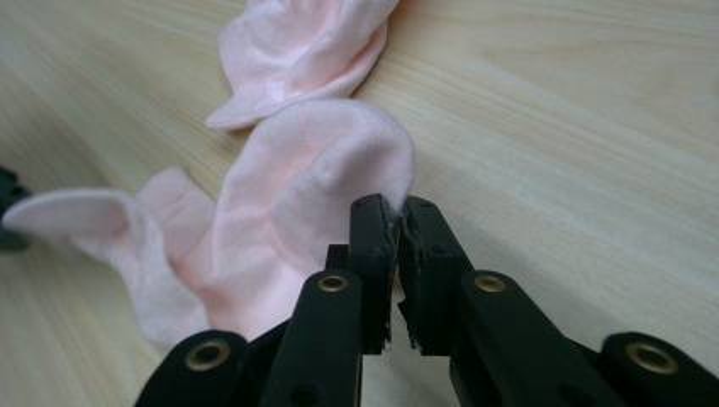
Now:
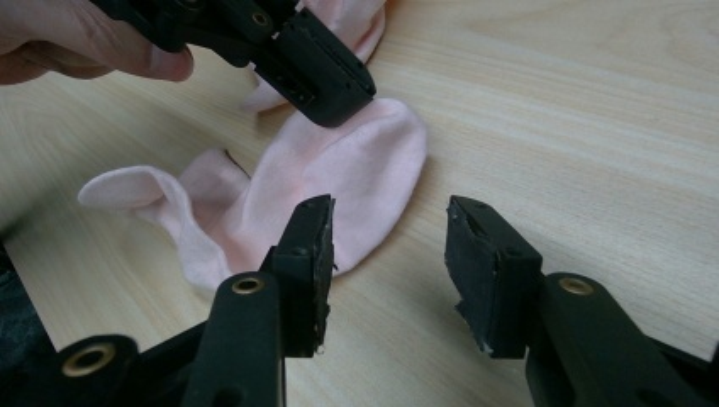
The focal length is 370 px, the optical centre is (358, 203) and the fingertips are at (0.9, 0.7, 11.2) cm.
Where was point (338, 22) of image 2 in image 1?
[331, 35]
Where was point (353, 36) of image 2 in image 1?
[348, 52]
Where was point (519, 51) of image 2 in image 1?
[543, 96]
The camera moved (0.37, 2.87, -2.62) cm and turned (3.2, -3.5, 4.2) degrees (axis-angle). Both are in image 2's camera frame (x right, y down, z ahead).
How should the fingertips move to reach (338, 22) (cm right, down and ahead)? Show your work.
Match in image 1: (331, 35)
Lens distortion: small
Without the rotation = (331, 35) rotated by (-3.2, 3.5, -4.2) degrees = (343, 61)
Parallax in y = 61 - 22 = 39 px
Pixels from centre = 61 - 203 = -142 px
Depth = (focal length · move down - pixels from centre · move ahead) / parallax = (370 · 2.87 - (-142) · (-2.62)) / 39 = (1061.9 - 372.04) / 39 = 689.86 / 39 = 17.7 cm
Right of the camera = (x - centre x) · depth / focal length = (338 - 358) · 17.7 / 370 = -1.0 cm
Down from the camera = (y - centre y) · depth / focal length = (22 - 203) · 17.7 / 370 = -8.7 cm
From the fingertips = (right, down, depth) - fingertips = (-1.0, -8.7, 17.7) - (0.9, 0.7, 11.2) = (-1.9, -9.4, 6.5) cm
Between the fingers? no
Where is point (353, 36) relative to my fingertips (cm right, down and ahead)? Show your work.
Match in image 1: (348, 52)
Lens distortion: small
Without the rotation = (348, 52) rotated by (-3.2, 3.5, -4.2) degrees = (361, 76)
Parallax in y = 76 - 36 = 40 px
Pixels from centre = 76 - 203 = -127 px
Depth = (focal length · move down - pixels from centre · move ahead) / parallax = (370 · 2.87 - (-127) · (-2.62)) / 40 = (1061.9 - 332.74) / 40 = 729.16 / 40 = 18.2 cm
Right of the camera = (x - centre x) · depth / focal length = (353 - 358) · 18.2 / 370 = -0.2 cm
Down from the camera = (y - centre y) · depth / focal length = (36 - 203) · 18.2 / 370 = -8.2 cm
From the fingertips = (right, down, depth) - fingertips = (-0.2, -8.2, 18.2) - (0.9, 0.7, 11.2) = (-1.1, -8.9, 7.0) cm
Between the fingers? no
